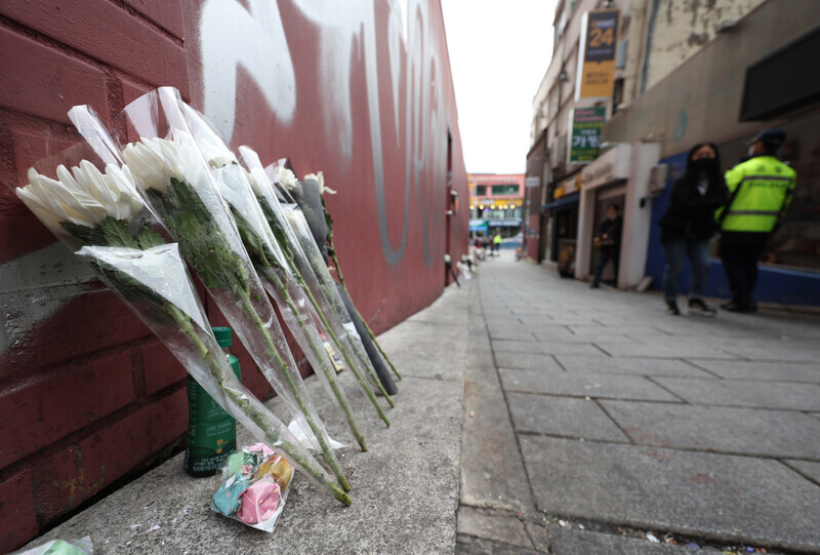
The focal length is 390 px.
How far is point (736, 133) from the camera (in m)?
4.51
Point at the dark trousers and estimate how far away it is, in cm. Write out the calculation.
Pixel: (741, 263)
Edge pixels: (741, 306), (742, 232)
Size in the image = √((742 − 741)² + (306 − 232)²) = 74 px
True size ≈ 73.4 cm
Depth = focal length × true size / size in the image = 390 × 73.4 / 74 = 386.8 cm
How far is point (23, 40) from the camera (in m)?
0.80
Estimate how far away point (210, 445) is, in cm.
103.4
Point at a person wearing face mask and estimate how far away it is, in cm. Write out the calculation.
Pixel: (753, 213)
Edge pixels: (731, 310), (772, 129)
Size in the image = √((772 − 731)² + (310 − 129)²) = 186 px
True size ≈ 173.3 cm
Depth = focal length × true size / size in the image = 390 × 173.3 / 186 = 363.4 cm
